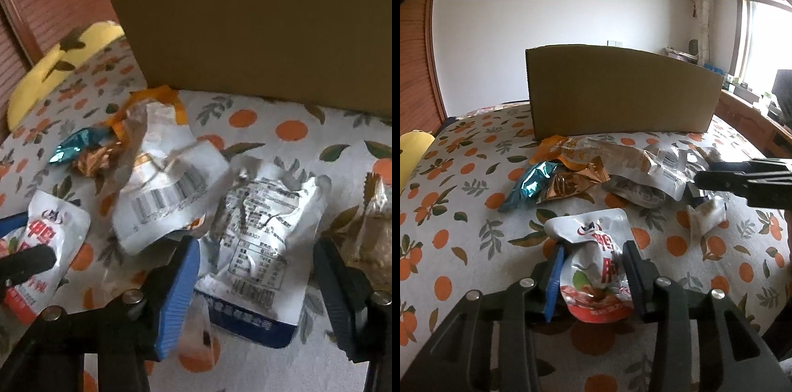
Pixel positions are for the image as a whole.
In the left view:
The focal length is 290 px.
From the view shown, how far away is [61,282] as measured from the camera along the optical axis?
0.542 feet

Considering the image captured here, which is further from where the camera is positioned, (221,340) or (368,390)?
(221,340)

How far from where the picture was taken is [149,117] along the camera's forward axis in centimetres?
18.8

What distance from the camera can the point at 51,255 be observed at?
0.165 meters

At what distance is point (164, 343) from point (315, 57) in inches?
6.63

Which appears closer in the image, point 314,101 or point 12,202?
point 314,101

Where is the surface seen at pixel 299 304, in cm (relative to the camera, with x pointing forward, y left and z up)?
(10.9, -4.1, -4.7)

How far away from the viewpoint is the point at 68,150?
0.728 feet

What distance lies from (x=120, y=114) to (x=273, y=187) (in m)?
0.175

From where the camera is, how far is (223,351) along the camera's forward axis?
113 millimetres

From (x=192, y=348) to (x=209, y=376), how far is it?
0.022 m

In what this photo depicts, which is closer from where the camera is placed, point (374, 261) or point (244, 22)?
point (374, 261)

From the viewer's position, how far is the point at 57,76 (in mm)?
572

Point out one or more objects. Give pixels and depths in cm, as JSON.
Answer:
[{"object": "cardboard box", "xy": [324, 25], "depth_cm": 12.7}, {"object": "silver pouch", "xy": [263, 233], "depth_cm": 11.8}]

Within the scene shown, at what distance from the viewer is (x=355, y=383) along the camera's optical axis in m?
0.084

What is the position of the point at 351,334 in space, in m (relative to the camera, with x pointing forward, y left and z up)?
(0.062, -0.039, -0.039)

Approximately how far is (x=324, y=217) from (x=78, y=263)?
0.149 m

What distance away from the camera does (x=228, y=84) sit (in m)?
0.212
